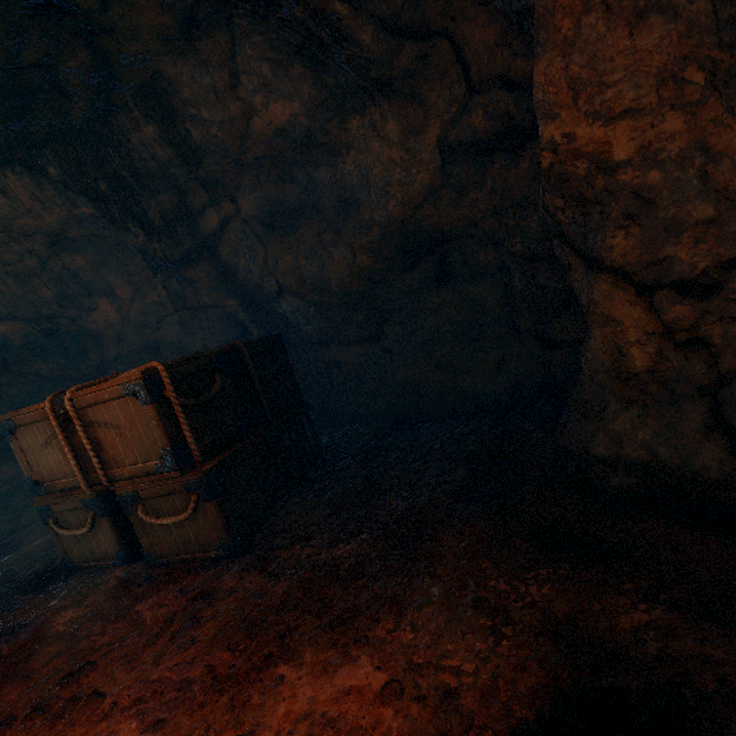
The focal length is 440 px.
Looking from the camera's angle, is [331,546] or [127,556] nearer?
[331,546]

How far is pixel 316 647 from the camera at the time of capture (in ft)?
7.62

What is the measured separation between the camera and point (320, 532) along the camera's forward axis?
12.0 ft

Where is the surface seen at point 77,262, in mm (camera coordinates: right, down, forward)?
(-4959, -1784, 7976)

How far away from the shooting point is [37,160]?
648 centimetres

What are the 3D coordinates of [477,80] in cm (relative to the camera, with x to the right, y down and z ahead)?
(110, -283, 449)

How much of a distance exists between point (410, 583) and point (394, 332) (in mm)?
4441

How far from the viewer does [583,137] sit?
2.92 meters

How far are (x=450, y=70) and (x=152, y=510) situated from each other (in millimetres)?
5100

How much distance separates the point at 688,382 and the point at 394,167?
4.06 m

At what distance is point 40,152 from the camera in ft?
21.1

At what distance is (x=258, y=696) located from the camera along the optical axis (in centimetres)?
212

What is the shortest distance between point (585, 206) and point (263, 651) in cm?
360

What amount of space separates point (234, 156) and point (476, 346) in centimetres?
440

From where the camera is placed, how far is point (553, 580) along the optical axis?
2163 millimetres

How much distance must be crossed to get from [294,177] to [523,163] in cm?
374

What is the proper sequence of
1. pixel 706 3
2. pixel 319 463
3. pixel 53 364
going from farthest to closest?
pixel 53 364 → pixel 319 463 → pixel 706 3

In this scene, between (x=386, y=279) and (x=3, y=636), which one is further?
(x=386, y=279)

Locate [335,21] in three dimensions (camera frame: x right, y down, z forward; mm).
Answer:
(-294, -3314, 4462)

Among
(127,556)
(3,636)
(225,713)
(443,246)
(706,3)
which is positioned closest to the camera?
(225,713)

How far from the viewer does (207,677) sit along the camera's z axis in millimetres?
2389

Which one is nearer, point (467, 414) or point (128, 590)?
point (128, 590)

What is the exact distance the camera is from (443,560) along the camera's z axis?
268 centimetres
